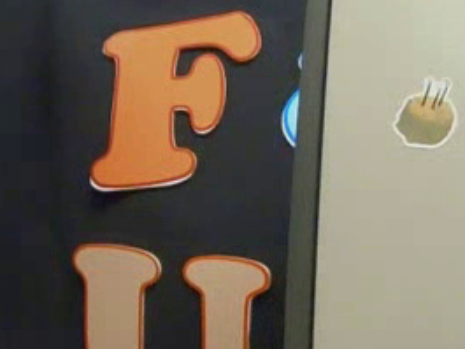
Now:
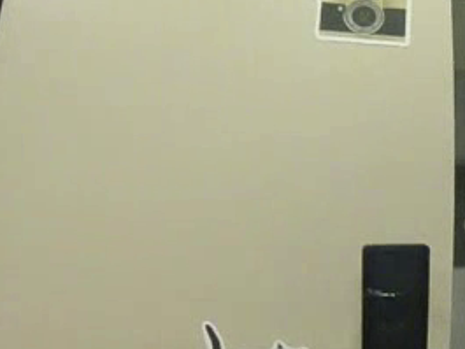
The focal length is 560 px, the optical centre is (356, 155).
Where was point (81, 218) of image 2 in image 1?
[416, 339]
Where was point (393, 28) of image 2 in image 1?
out of view
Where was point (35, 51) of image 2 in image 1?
[364, 196]
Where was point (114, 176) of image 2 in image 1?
[447, 304]
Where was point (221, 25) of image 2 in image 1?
out of view
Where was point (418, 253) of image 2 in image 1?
out of view
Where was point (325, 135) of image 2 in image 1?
out of view
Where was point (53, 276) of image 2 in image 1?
out of view
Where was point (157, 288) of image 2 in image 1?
out of view
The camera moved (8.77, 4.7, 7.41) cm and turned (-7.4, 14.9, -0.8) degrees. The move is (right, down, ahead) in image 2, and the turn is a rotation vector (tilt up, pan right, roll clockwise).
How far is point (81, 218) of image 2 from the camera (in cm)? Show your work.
Match in image 1: (416, 339)
Lens distortion: too large to triangulate
Depth ≈ 25.7 cm
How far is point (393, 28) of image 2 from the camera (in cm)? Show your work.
Match in image 1: out of view, so can't triangulate
Depth ≈ 27.9 cm
